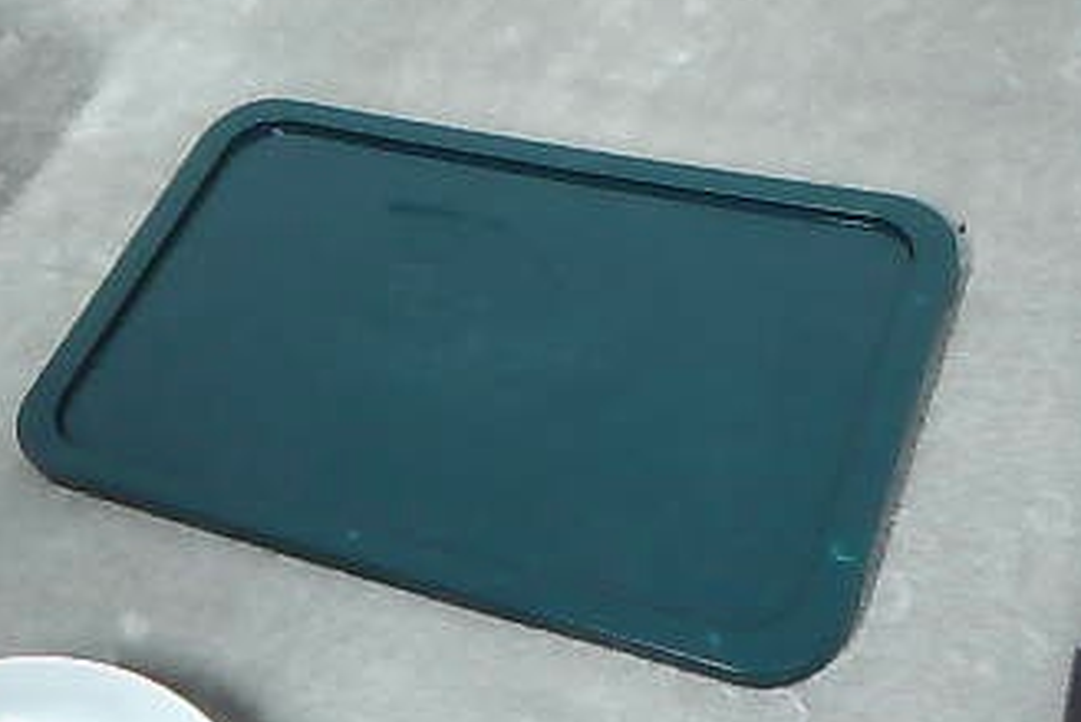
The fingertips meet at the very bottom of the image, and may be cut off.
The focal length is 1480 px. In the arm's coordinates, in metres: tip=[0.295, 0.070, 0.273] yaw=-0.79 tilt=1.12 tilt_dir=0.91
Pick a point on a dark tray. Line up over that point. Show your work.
Dark tray: pixel (584, 393)
Going straight down, the gripper lands: below the picture
Gap right in the picture ≈ -0.035 m
Gap up in the picture ≈ 0.218 m
Picture right, in the arm's axes = (cos(yaw), sin(yaw)) = (cos(-0.79), sin(-0.79)) = (0.704, -0.710)
Picture up, in the arm's axes = (-sin(yaw), cos(yaw)) = (0.710, 0.704)
Move = gap right · picture right + gap up · picture up = -0.035 · (0.704, -0.710) + 0.218 · (0.710, 0.704) = (0.130, 0.178) m
New position = tip + move = (0.295, 0.070) + (0.130, 0.178) = (0.425, 0.248) m
Length of the move = √(0.130² + 0.178²) = 0.220 m
Already lined up (within 0.02 m)? 0.220 ≥ 0.02, so no
